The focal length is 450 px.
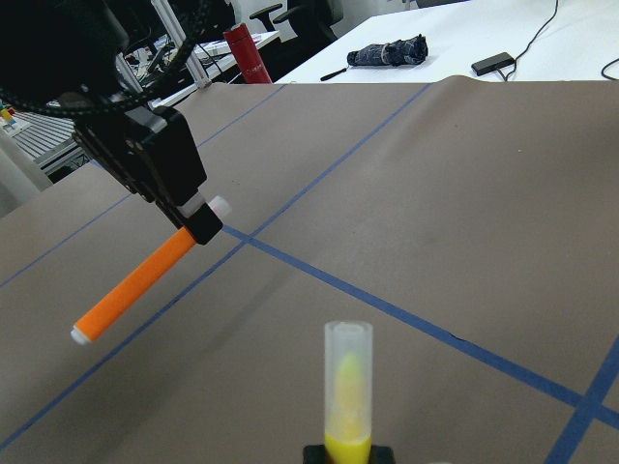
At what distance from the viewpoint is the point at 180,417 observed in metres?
0.39

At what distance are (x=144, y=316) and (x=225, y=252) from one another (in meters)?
0.12

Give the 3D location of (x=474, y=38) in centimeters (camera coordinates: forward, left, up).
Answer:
(108.3, -40.0, 46.8)

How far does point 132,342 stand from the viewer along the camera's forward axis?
1.646 ft

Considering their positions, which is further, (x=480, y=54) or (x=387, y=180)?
(x=480, y=54)

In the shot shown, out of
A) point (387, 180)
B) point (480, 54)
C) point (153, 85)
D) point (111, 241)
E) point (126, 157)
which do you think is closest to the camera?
point (153, 85)

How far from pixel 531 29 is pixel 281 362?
97.7 cm

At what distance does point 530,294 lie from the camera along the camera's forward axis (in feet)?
1.15

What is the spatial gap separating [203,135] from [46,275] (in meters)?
0.42

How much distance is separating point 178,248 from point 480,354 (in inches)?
9.09

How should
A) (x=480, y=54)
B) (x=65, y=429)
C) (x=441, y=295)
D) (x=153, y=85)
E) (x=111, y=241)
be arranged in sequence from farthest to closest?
(x=480, y=54), (x=111, y=241), (x=65, y=429), (x=441, y=295), (x=153, y=85)

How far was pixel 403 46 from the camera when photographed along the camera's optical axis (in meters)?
1.09

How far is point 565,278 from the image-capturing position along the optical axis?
348mm

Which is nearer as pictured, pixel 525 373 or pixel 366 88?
pixel 525 373

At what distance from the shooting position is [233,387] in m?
0.40

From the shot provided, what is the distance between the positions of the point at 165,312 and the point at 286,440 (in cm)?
24.7

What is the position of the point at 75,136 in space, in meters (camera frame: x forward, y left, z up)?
(0.288, 0.151, 0.061)

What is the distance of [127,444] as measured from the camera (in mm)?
392

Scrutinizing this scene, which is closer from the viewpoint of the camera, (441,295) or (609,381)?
(609,381)

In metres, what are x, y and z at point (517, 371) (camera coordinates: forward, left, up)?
(0.306, -0.143, -0.097)

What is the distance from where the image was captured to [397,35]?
4.383 feet

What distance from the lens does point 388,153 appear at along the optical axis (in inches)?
23.81

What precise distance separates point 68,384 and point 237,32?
37.21 inches
